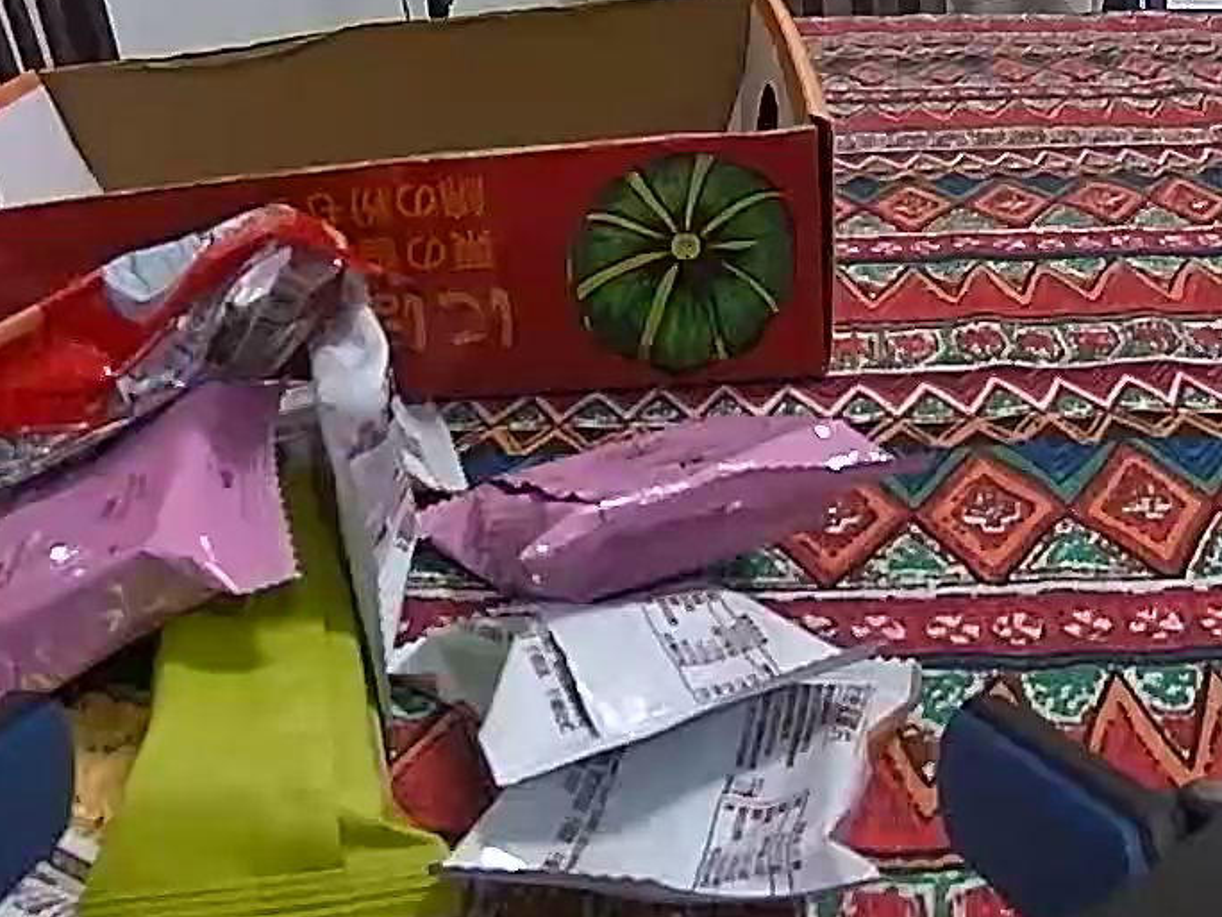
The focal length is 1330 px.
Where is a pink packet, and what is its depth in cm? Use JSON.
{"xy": [670, 501], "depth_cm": 23.0}
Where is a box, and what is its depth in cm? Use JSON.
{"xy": [561, 193], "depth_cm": 33.4}
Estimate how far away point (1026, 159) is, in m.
0.502
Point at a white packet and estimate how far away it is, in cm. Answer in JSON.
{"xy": [731, 807], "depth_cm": 19.8}
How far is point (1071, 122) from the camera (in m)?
0.544
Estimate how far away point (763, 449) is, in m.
0.238
